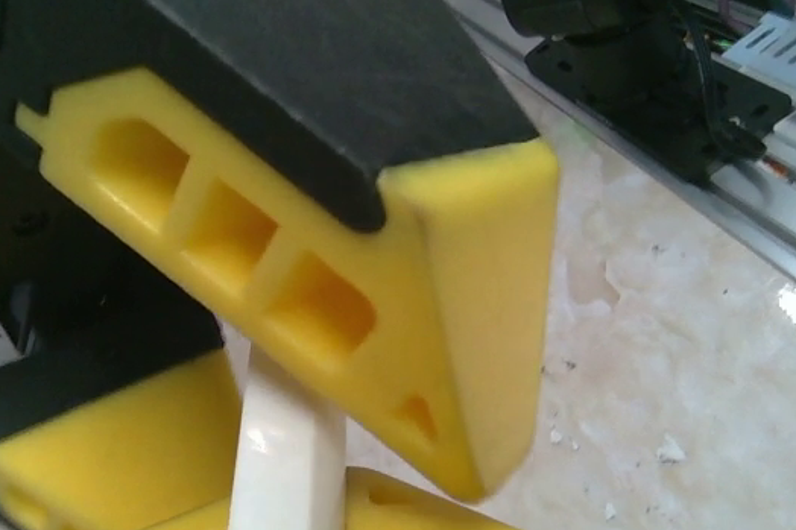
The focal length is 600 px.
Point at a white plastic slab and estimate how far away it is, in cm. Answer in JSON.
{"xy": [286, 527], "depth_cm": 6.3}
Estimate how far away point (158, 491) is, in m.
0.12
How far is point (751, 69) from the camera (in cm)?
37.7
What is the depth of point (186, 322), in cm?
14.7
